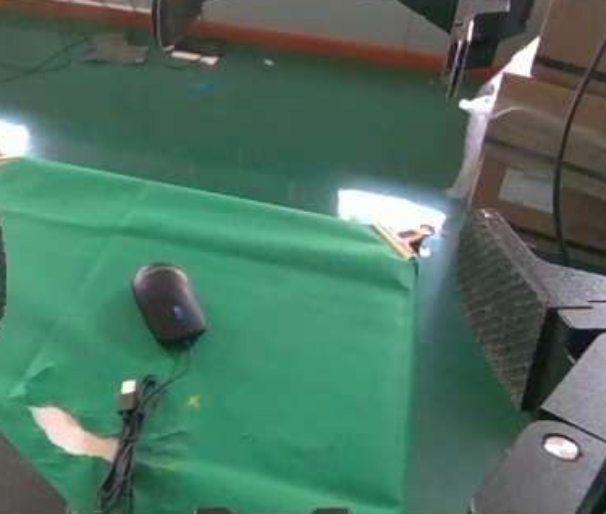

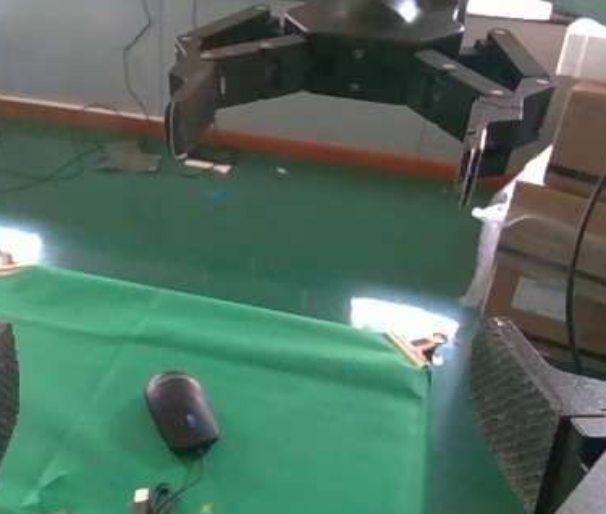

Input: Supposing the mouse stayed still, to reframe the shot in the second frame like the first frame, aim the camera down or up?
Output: down
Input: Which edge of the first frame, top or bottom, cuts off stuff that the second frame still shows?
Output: top
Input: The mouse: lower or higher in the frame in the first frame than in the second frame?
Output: higher
